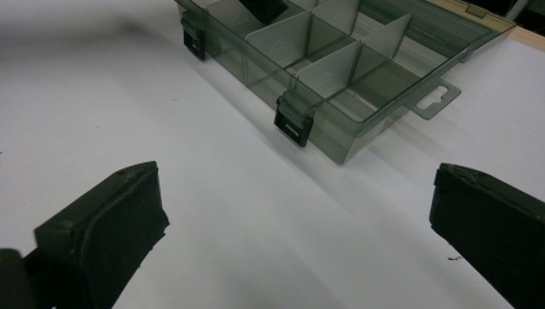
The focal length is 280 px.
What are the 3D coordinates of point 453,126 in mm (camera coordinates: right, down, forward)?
(133, -20, 204)

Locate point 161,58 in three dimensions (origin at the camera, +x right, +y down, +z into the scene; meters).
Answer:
(-0.093, -0.080, 0.234)

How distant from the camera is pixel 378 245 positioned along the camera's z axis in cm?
14.9

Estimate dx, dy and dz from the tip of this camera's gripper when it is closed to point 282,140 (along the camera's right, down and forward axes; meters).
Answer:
(-0.002, -0.015, 0.076)

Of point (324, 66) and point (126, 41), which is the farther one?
point (126, 41)

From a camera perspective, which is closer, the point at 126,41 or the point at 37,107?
the point at 37,107

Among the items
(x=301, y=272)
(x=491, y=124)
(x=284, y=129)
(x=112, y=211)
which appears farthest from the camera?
(x=491, y=124)

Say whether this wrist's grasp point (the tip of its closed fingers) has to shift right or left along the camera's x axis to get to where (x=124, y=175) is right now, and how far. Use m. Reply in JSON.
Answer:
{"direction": "left", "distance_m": 0.048}

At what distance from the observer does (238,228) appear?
15.0 cm

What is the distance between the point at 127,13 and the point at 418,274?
0.323m

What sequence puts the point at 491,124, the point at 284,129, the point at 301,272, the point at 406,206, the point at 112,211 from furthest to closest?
the point at 491,124 → the point at 284,129 → the point at 406,206 → the point at 301,272 → the point at 112,211

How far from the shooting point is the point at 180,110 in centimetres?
20.0

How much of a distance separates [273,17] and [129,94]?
0.127m

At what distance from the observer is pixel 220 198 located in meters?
0.160

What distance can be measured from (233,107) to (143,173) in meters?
0.134

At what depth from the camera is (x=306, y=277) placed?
137 mm

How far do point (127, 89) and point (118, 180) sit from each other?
0.540 ft

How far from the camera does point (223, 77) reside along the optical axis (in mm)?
223

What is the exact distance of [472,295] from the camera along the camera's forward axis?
0.136 meters

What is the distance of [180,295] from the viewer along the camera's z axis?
130 mm

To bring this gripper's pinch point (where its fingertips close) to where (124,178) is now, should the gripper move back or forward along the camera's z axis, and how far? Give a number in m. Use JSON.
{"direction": "back", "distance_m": 0.040}

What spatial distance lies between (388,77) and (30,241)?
0.746 ft

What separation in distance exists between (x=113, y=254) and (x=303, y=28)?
0.203 m

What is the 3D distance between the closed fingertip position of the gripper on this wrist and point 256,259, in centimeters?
5.8

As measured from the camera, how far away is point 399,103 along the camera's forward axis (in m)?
0.162

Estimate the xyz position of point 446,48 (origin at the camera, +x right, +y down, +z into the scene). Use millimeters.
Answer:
(133, -81, 212)

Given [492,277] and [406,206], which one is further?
[406,206]
